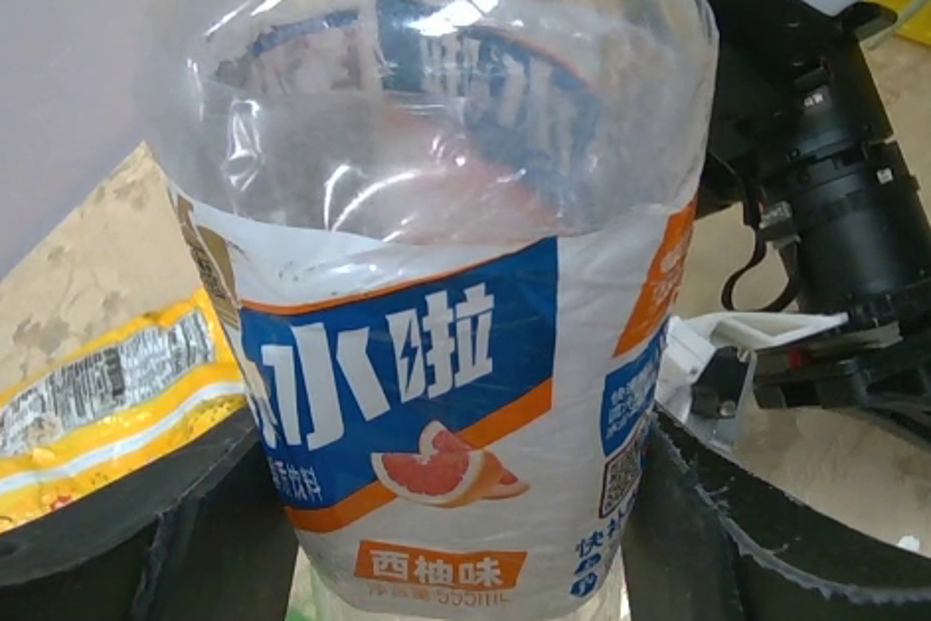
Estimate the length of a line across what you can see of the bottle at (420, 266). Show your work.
Actual size ~ 5.5 cm
Edge pixels: (198, 266), (682, 266)
Size in pixels = 682 - 198 = 484 px
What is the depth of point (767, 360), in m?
0.300
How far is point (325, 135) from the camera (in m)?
0.085
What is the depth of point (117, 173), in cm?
60.5
